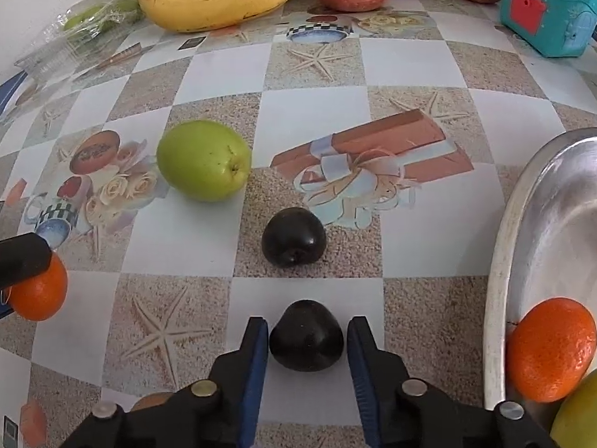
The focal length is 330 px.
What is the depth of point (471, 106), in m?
0.168
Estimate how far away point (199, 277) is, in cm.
14.8
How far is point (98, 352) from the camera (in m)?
0.138
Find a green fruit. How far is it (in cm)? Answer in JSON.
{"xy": [202, 158], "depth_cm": 13.7}
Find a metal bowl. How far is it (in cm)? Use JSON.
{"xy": [562, 242], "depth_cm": 12.4}
